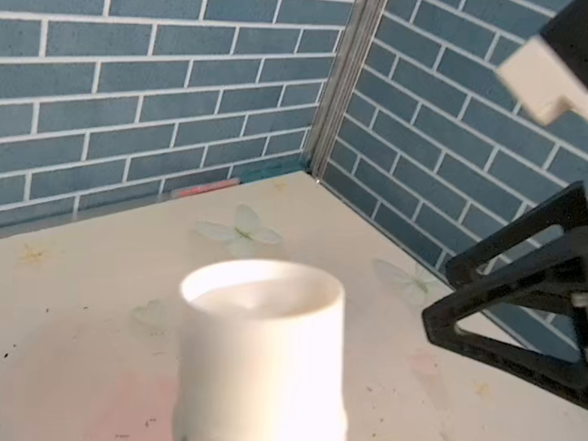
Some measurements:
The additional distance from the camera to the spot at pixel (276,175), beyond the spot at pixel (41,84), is 31.5 centimeters.
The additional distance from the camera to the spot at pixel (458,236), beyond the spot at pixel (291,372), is 73.6 centimeters.
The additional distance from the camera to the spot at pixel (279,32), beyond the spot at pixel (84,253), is 15.3 centimeters.
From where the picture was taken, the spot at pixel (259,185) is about 80.2 centimeters away.
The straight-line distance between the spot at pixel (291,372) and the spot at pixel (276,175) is 77.4 centimeters.
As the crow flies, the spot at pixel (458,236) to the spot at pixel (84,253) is 51.3 centimeters.
